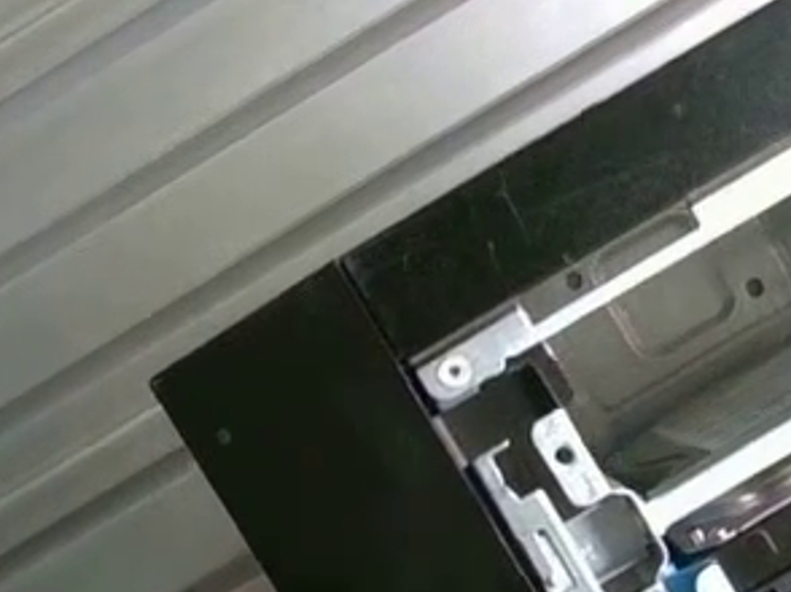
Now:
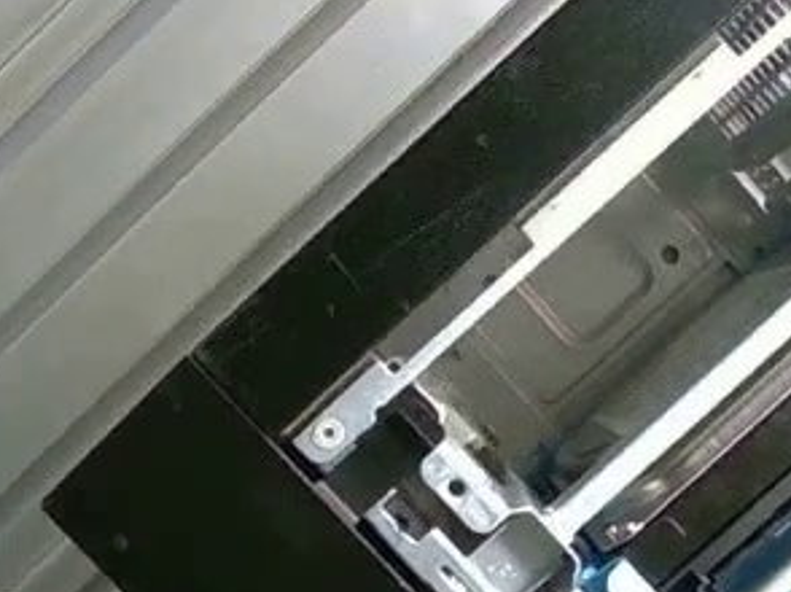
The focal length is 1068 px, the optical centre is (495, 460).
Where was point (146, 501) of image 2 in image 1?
[259, 401]
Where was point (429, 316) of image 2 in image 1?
[576, 278]
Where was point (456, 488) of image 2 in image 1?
[563, 456]
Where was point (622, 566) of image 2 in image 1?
[713, 568]
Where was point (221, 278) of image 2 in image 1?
[307, 216]
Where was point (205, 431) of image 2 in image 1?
[335, 342]
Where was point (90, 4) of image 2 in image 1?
out of view
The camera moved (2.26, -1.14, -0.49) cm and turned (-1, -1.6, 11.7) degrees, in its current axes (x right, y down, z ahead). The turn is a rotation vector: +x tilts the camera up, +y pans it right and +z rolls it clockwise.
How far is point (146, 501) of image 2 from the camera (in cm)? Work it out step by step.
In image 1: (259, 401)
Lens distortion: small
With the camera's turn undone = (259, 401) rotated by (1, 1.6, -11.7) degrees = (281, 429)
Parallax in x = 281 − 146 = 135 px
Pixels from centre = 281 − 495 = -214 px
Depth = (focal length × move right − pixels from centre × move ahead) / parallax = (1068 × 2.26 − (-214) × (-0.49)) / 135 = (2413.68 − 104.86) / 135 = 2308.82 / 135 = 17.1 cm
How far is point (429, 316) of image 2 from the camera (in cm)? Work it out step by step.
In image 1: (576, 278)
Lens distortion: small
With the camera's turn undone = (576, 278) rotated by (1, 1.6, -11.7) degrees = (565, 243)
Parallax in x = 565 − 429 = 136 px
Pixels from centre = 565 − 495 = 70 px
Depth = (focal length × move right − pixels from centre × move ahead) / parallax = (1068 × 2.26 − 70 × (-0.49)) / 136 = (2413.68 − (-34.3)) / 136 = 2447.98 / 136 = 18.0 cm
